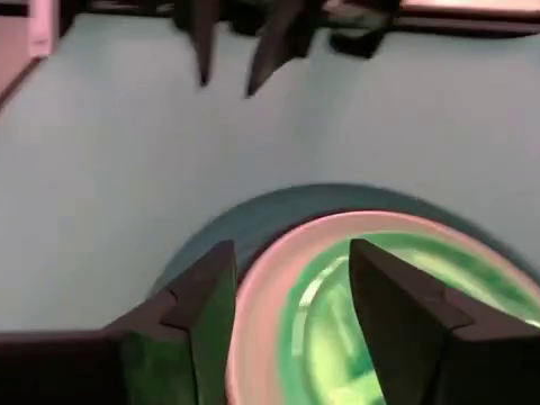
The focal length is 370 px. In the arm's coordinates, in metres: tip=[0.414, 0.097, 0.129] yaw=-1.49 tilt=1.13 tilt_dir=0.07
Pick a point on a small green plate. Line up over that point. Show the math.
Small green plate: pixel (326, 371)
Spot straight below the gripper: (272, 383)
Gap right in the picture ~ 0.028 m
Gap up in the picture ~ 0.006 m
Picture right, in the arm's axes = (cos(yaw), sin(yaw)) = (cos(-1.49), sin(-1.49)) = (0.081, -0.997)
Picture up, in the arm's axes = (-sin(yaw), cos(yaw)) = (0.997, 0.081)
Move = gap right * picture right + gap up * picture up = 0.028 * (0.081, -0.997) + 0.006 * (0.997, 0.081) = (0.008, -0.027) m
New position = tip + move = (0.414, 0.097) + (0.008, -0.027) = (0.422, 0.070) m
Length of the move = sqrt(0.008**2 + (-0.027)**2) = 0.028 m
Lined up before moving (within 0.02 m)? 0.028 >= 0.02, so no
